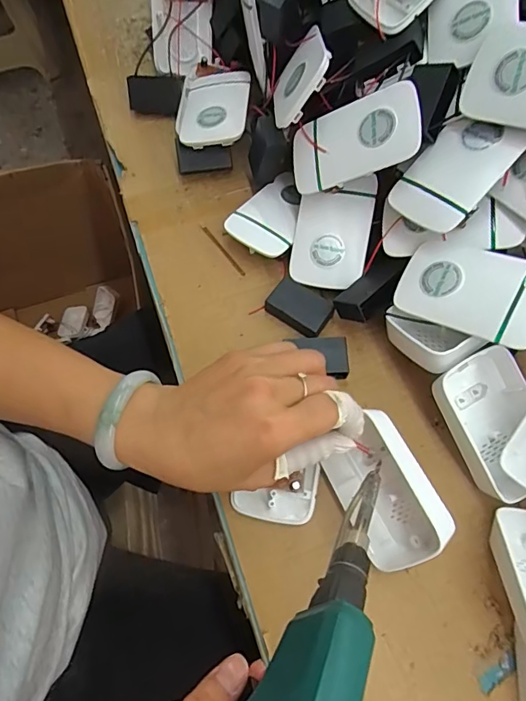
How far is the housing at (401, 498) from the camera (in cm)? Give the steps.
Edge pixels: (364, 411), (448, 544)
True size ≈ 10.2 cm
Size in the image = √((448 − 364)² + (544 − 411)²) = 157 px
Focal length ≈ 480 px
Depth = focal length × true size ÷ size in the image = 480 × 10.2 ÷ 157 = 31.2 cm
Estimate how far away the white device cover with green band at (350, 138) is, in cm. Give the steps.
Edge pixels: (293, 167), (420, 113)
True size ≈ 10.1 cm
Size in the image = √((420 − 293)² + (167 − 113)²) = 138 px
Depth = focal length × true size ÷ size in the image = 480 × 10.1 ÷ 138 = 35.1 cm
